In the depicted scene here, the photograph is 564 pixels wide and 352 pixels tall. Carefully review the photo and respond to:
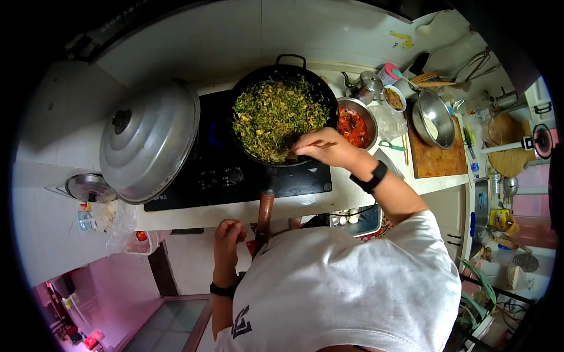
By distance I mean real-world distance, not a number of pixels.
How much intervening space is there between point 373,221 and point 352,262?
620 millimetres

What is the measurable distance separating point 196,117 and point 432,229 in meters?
0.562

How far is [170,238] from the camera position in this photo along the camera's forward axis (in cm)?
137.6

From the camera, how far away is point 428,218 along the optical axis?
27.1 cm

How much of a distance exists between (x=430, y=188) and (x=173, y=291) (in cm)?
210.9

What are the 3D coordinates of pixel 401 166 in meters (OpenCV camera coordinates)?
(0.491, -0.097, 0.666)

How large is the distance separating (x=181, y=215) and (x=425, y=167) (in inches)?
41.62

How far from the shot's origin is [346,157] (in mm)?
344

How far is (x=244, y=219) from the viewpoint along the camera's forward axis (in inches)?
23.90

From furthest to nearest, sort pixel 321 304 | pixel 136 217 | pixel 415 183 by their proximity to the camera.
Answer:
pixel 415 183 > pixel 136 217 > pixel 321 304

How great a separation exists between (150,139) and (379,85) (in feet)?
2.330

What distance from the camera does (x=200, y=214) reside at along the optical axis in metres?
0.595

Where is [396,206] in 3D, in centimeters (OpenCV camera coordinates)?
(22.3, 3.7, 32.5)

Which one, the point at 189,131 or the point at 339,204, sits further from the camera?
the point at 339,204

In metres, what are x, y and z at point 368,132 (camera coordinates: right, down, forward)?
(0.311, -0.218, 0.622)

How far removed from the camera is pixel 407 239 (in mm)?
241

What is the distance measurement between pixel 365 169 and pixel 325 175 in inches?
11.72

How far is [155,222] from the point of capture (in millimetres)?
576

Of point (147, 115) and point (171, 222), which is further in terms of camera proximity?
point (171, 222)

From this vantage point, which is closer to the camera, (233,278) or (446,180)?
(233,278)

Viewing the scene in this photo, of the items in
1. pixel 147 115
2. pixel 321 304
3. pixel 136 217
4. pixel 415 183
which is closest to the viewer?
pixel 321 304

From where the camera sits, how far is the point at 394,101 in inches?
24.39

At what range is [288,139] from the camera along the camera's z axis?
502mm
